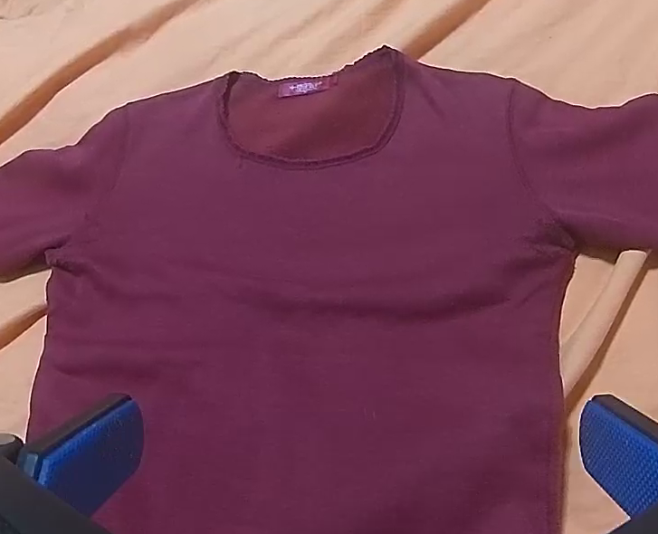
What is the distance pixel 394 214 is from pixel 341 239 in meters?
0.045

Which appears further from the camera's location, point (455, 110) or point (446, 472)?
point (455, 110)

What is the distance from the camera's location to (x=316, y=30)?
2.083 ft

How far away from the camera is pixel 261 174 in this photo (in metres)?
0.562

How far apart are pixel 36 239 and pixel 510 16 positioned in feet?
1.592

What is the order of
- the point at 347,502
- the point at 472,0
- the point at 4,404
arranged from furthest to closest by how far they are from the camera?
1. the point at 472,0
2. the point at 4,404
3. the point at 347,502

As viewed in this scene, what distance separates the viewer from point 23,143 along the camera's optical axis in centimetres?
65.0

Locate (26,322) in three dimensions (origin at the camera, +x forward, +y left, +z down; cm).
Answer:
(55.1, 26.5, 5.0)

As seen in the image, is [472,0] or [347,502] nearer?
[347,502]

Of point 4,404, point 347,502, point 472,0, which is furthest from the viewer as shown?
point 472,0

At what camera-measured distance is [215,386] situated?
47.8 centimetres

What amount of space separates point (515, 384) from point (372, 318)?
0.113 metres

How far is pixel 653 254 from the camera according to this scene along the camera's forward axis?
0.469 m

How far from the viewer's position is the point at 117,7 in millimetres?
707

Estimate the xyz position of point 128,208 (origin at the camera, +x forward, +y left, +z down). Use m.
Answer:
(0.572, 0.175, -0.050)

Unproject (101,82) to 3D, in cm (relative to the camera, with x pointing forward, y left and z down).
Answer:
(66.3, 23.9, -19.0)

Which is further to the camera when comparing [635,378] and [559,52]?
[559,52]

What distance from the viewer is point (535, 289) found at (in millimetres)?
475

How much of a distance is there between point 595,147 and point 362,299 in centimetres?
22.3

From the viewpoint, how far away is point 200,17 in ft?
2.243

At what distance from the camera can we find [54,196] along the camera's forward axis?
1.984 ft

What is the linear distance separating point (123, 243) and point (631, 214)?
411mm

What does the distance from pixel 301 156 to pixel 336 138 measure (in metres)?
0.033
